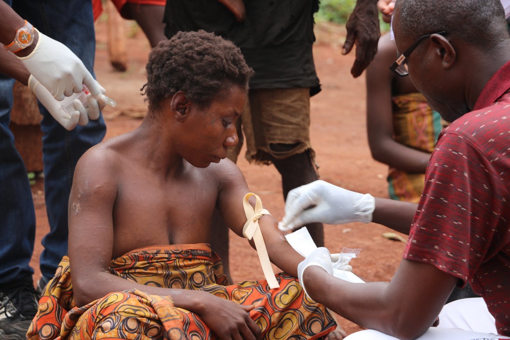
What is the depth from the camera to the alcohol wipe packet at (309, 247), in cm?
264.8
